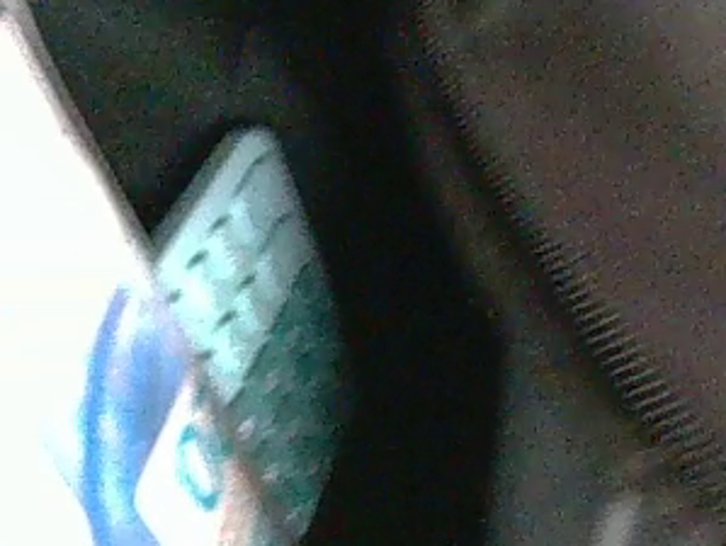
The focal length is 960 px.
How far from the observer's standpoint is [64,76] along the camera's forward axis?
0.712 feet

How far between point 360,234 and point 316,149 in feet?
0.13

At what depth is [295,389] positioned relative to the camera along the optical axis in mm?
297

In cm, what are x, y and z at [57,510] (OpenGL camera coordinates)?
(-5.6, -4.4, -18.4)

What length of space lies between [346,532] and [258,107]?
14.2 centimetres

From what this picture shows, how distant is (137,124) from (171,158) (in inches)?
0.58

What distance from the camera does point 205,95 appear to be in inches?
10.15

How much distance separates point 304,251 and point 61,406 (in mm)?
121

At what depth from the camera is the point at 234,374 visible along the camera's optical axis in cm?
26.5

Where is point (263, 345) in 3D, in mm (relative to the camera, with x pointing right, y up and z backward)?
(-28, -21, -278)

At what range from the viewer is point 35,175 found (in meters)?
0.19

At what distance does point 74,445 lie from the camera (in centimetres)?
18.9

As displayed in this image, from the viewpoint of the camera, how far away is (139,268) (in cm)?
21.4

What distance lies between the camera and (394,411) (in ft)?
1.13

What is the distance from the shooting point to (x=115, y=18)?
22.8 cm

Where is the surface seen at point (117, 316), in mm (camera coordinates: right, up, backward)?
(-50, -9, -206)
